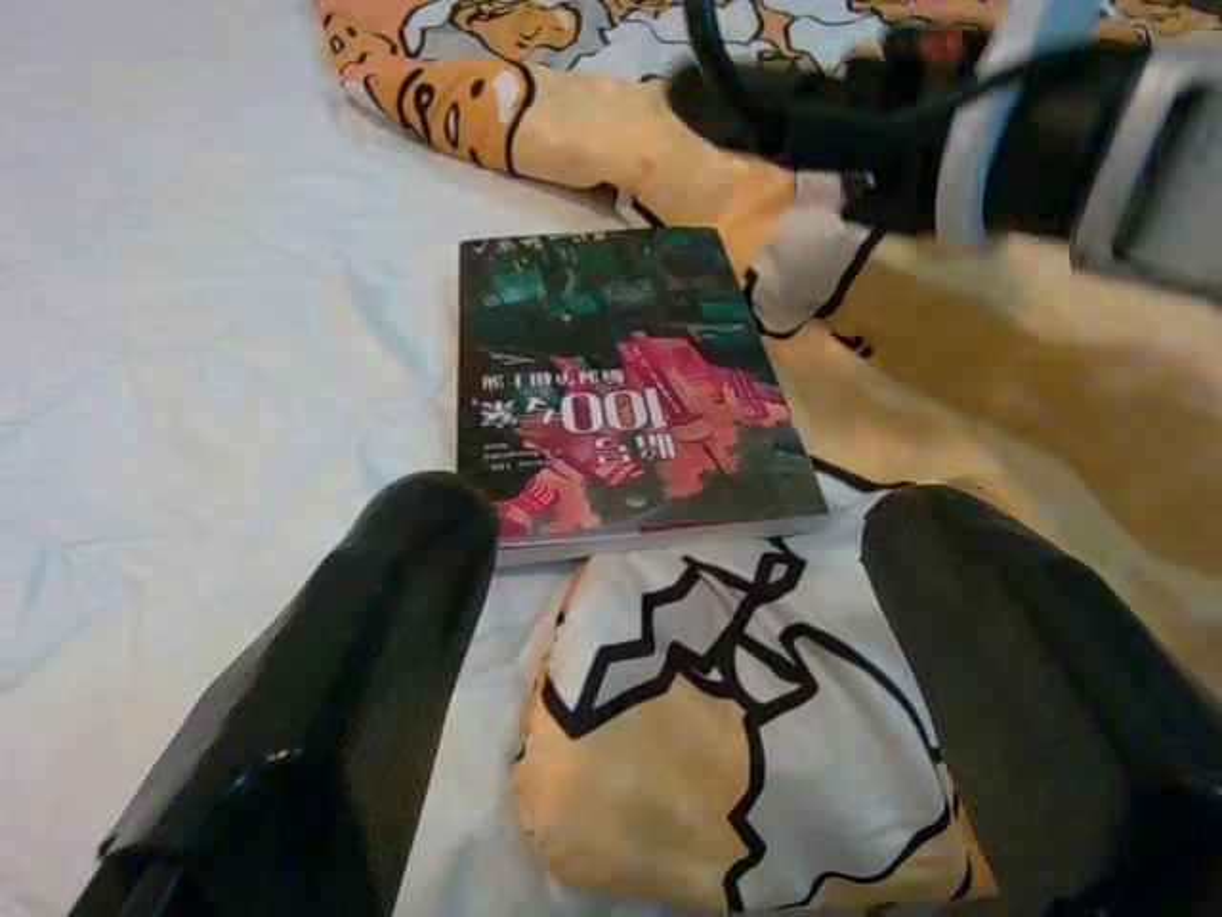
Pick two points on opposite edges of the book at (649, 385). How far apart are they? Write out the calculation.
True size ≈ 13.5 cm
Edges: (459, 406), (773, 372)
Apparent size = √((773 − 459)² + (406 − 372)²) = 316 px
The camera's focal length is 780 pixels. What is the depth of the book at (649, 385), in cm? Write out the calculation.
Distance = focal length × true size ÷ apparent size = 780 × 13.5 ÷ 316 = 33.3 cm
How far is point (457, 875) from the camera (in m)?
0.24
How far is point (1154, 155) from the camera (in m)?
0.19
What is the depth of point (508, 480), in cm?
29.4
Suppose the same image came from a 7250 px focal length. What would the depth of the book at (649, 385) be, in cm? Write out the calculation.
Distance = focal length × true size ÷ apparent size = 7250 × 13.5 ÷ 316 = 309.7 cm
